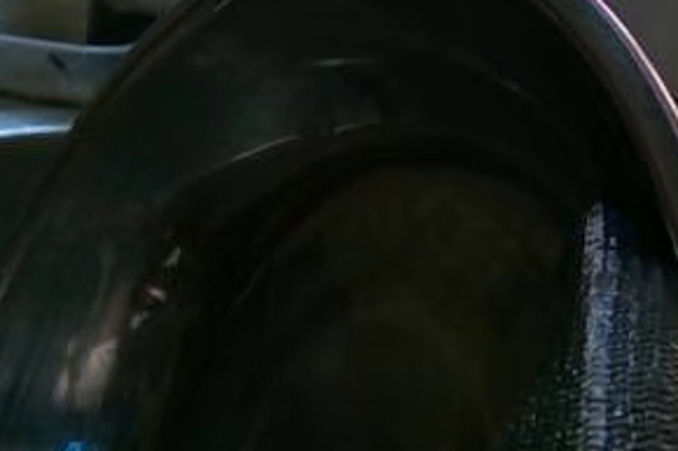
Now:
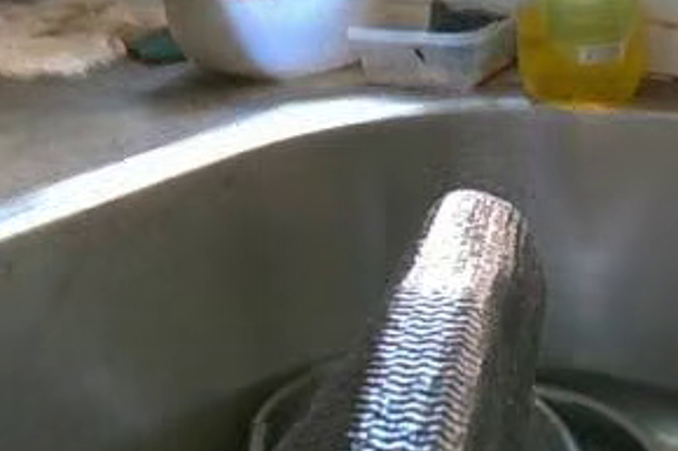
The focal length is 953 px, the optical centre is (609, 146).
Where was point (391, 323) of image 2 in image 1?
on the gripper
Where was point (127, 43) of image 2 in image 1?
out of view
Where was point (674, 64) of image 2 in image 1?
hidden
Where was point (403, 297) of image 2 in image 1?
on the gripper
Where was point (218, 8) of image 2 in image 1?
out of view
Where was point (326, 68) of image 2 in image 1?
out of view
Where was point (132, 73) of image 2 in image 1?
out of view
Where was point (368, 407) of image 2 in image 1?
on the gripper
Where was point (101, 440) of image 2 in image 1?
out of view
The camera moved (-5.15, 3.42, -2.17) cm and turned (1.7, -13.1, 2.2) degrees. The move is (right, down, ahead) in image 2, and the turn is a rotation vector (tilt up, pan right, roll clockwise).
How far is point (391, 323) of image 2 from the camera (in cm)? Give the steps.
Same point in image 1: it moves with the camera, so can't triangulate
Depth ≈ 7.0 cm
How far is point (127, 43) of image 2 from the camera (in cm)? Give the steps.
Same point in image 1: out of view, so can't triangulate
Depth ≈ 66.5 cm
